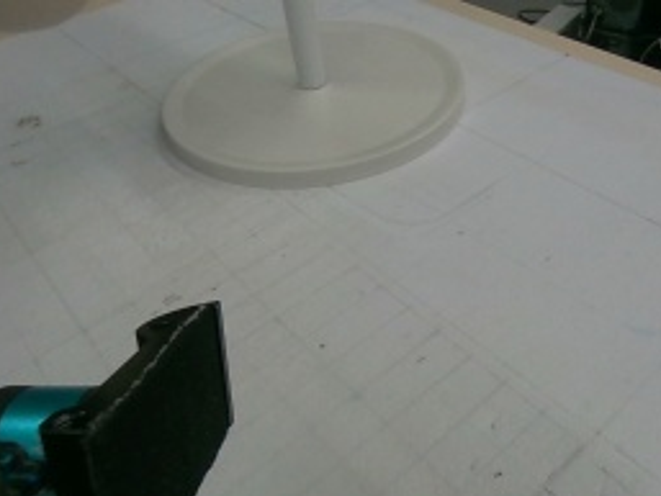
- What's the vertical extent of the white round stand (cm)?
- ~3.4 centimeters.
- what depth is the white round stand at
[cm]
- ~37.0 centimeters.
